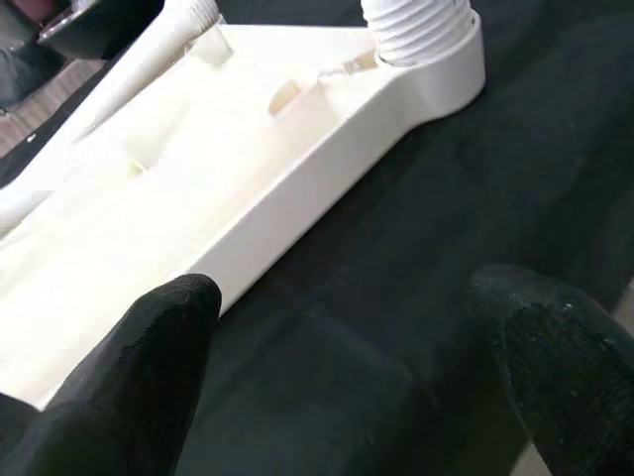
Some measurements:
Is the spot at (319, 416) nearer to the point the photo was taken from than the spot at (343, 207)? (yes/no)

Yes

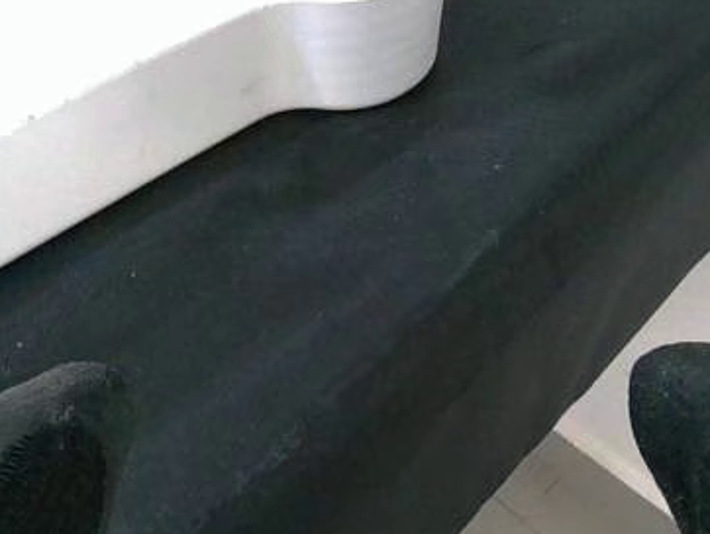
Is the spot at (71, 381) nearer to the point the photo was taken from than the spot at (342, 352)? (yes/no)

Yes

